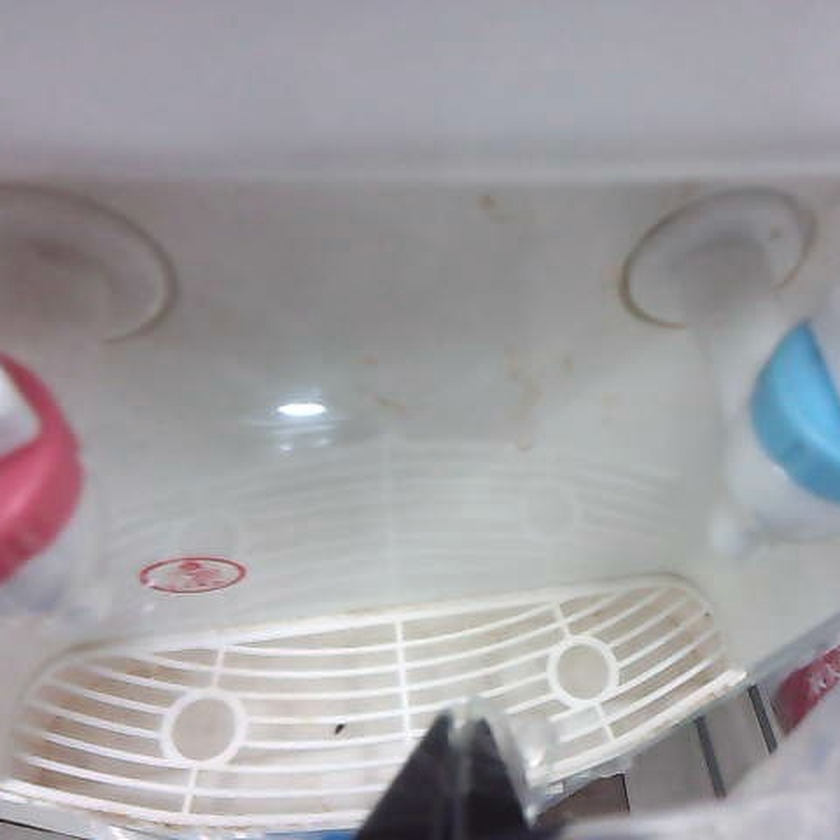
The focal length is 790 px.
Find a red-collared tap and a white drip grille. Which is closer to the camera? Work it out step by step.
Red-collared tap: pixel (11, 482), depth: about 7.6 cm
White drip grille: pixel (396, 683), depth: about 26.4 cm
Comparison: 7.6 < 26.4
Closer: red-collared tap
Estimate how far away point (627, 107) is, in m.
0.11
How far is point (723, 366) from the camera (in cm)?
12.6
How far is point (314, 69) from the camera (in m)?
0.10
